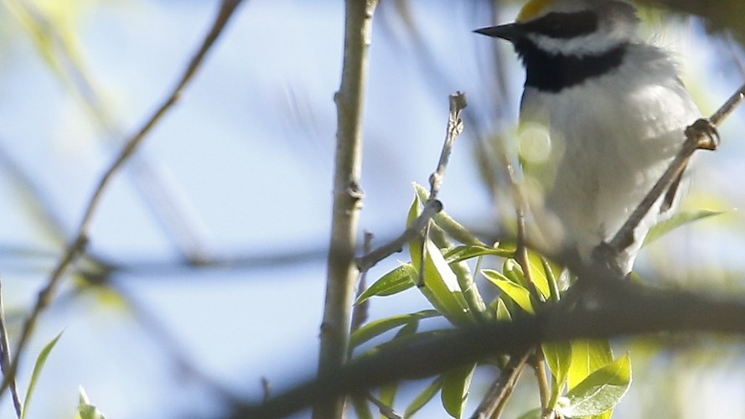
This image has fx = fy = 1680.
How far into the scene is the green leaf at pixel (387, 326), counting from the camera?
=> Around 35.6cm.
